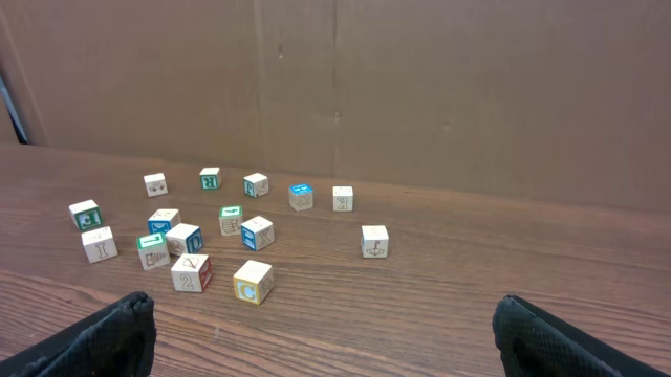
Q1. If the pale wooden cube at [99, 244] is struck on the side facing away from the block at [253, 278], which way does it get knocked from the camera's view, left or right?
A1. right

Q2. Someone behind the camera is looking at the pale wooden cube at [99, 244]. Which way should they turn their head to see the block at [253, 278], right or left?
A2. right

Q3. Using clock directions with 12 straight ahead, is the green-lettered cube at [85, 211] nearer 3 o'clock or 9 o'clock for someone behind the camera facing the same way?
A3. 9 o'clock

